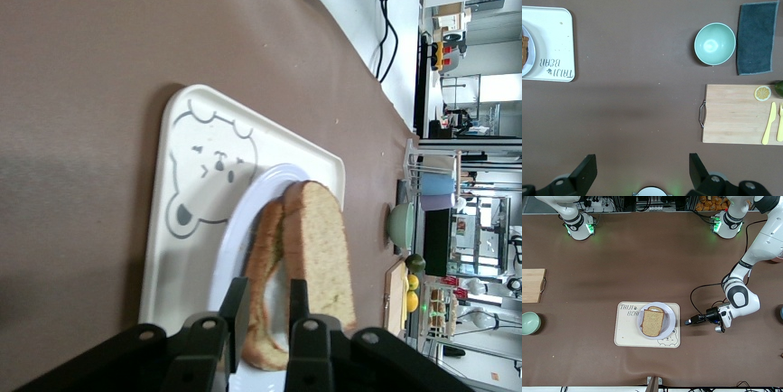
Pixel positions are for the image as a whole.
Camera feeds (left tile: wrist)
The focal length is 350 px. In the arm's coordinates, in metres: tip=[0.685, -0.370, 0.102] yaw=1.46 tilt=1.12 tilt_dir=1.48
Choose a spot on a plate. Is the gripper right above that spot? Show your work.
Plate: at (237, 237)
Going straight down, the gripper lands at: (118, 279)
Gap right in the picture: about 0.075 m
Gap up in the picture: about 0.011 m
Picture right, in the arm's axes = (cos(yaw), sin(yaw)) = (cos(1.46), sin(1.46)) = (0.111, 0.994)
Picture up, in the arm's axes = (-sin(yaw), cos(yaw)) = (-0.994, 0.111)
Move = gap right * picture right + gap up * picture up = 0.075 * (0.111, 0.994) + 0.011 * (-0.994, 0.111) = (-0.003, 0.076) m
New position = tip + move = (0.685, -0.370) + (-0.003, 0.076) = (0.682, -0.294) m
Length of the move = sqrt((-0.003)^2 + 0.076^2) = 0.076 m
Lined up (within 0.02 m)? 0.076 >= 0.02, so no
